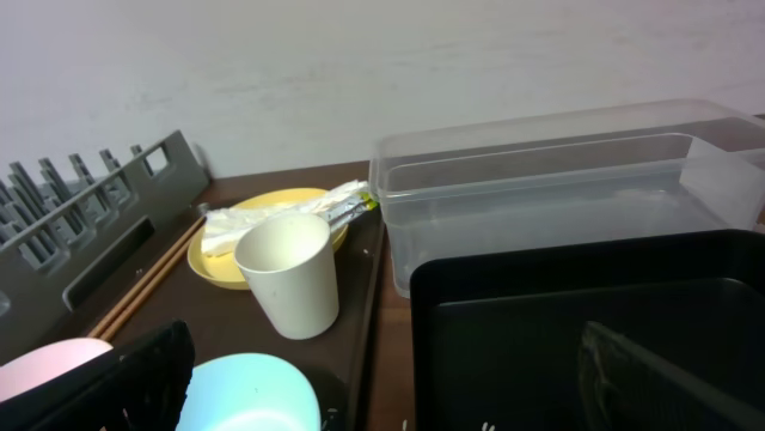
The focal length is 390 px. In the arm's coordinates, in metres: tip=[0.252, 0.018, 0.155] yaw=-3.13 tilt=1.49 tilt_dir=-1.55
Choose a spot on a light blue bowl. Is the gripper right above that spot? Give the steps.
Light blue bowl: at (244, 395)
Going straight down, the gripper lands: below the image
Error right in the image ~ -0.118 m
Error up in the image ~ 0.097 m
Image right, in the arm's axes = (cos(yaw), sin(yaw)) = (cos(-3.13), sin(-3.13)) = (-1.000, -0.012)
Image up, in the arm's axes = (-sin(yaw), cos(yaw)) = (0.012, -1.000)
Move = error right * image right + error up * image up = -0.118 * (-1.000, -0.012) + 0.097 * (0.012, -1.000) = (0.119, -0.096) m
Target = tip + move = (0.252, 0.018) + (0.119, -0.096) = (0.371, -0.078) m
Distance to move = sqrt(0.119**2 + (-0.096)**2) = 0.153 m
Lined up (within 0.02 m)? 0.153 >= 0.02, so no
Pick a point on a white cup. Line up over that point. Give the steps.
White cup: at (291, 274)
Going straight down, the gripper lands: below the image
Error right in the image ~ -0.078 m
Error up in the image ~ 0.148 m
Image right, in the arm's axes = (cos(yaw), sin(yaw)) = (cos(-3.13), sin(-3.13)) = (-1.000, -0.012)
Image up, in the arm's axes = (-sin(yaw), cos(yaw)) = (0.012, -1.000)
Move = error right * image right + error up * image up = -0.078 * (-1.000, -0.012) + 0.148 * (0.012, -1.000) = (0.080, -0.147) m
Target = tip + move = (0.252, 0.018) + (0.080, -0.147) = (0.332, -0.129) m
Distance to move = sqrt(0.080**2 + (-0.147)**2) = 0.167 m
Lined up to begin with (within 0.02 m)? 0.167 >= 0.02, so no
